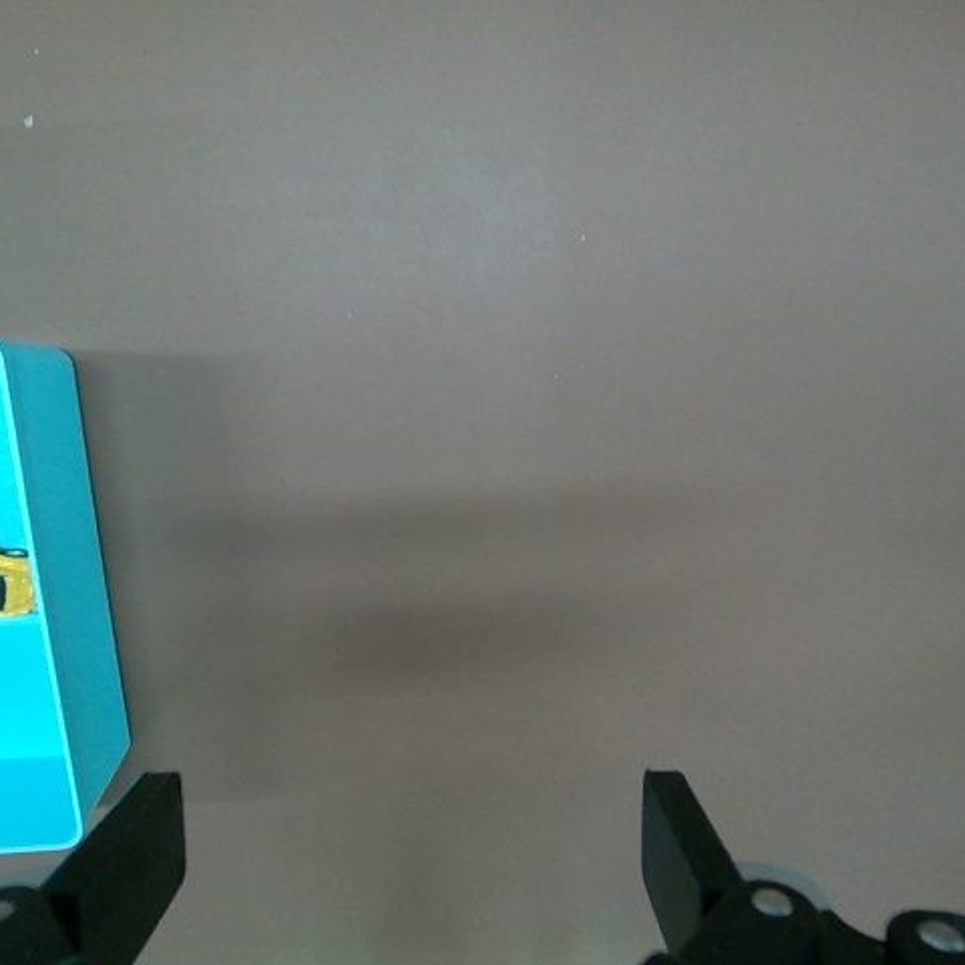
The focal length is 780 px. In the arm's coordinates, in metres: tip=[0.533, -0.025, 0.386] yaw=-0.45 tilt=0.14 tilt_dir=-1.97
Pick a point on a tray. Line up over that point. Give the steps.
Tray: pixel (75, 586)
Going straight down, the gripper lands at: (445, 455)
Error right in the image ≈ -0.243 m
Error up in the image ≈ -0.070 m
Image right, in the arm's axes = (cos(yaw), sin(yaw)) = (cos(-0.45), sin(-0.45)) = (0.900, -0.435)
Image up, in the arm's axes = (-sin(yaw), cos(yaw)) = (0.435, 0.900)
Move = error right × image right + error up × image up = -0.243 × (0.900, -0.435) + (-0.070) × (0.435, 0.900) = (-0.249, 0.043) m
Goal = tip + move = (0.533, -0.025) + (-0.249, 0.043) = (0.284, 0.018) m
Distance to move = √((-0.249)² + 0.043²) = 0.253 m
Lined up before moving (within 0.02 m)? 0.253 ≥ 0.02, so no
